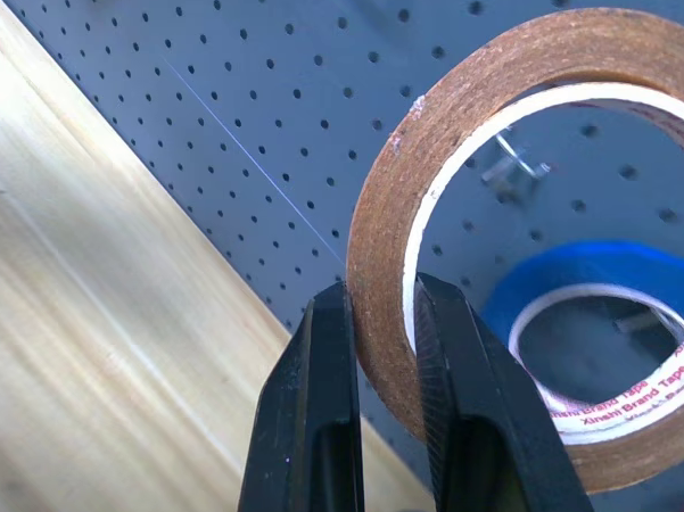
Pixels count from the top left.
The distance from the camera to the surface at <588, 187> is 0.18 m.
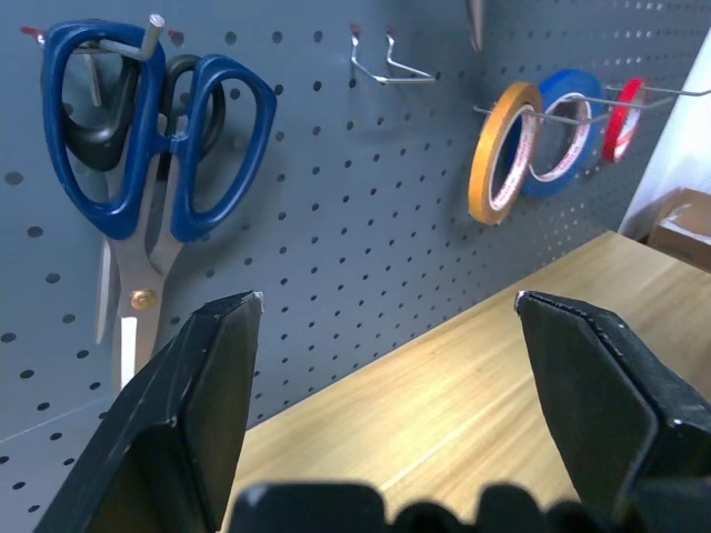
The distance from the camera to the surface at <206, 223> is 0.19 m.
